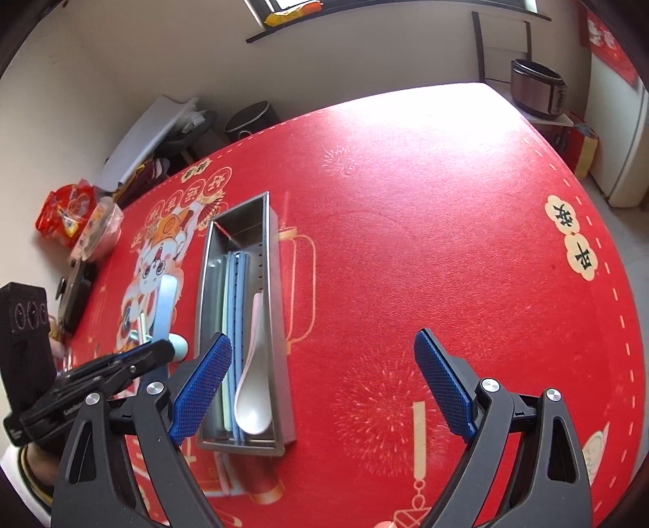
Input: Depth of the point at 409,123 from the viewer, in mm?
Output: Approx. 335mm
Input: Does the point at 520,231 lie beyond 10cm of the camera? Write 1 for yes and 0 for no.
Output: 1
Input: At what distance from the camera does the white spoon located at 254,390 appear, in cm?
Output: Approx. 20.2cm
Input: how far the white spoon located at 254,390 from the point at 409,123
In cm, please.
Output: Approx. 42.2cm
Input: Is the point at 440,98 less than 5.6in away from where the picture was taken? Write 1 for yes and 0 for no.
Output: 0
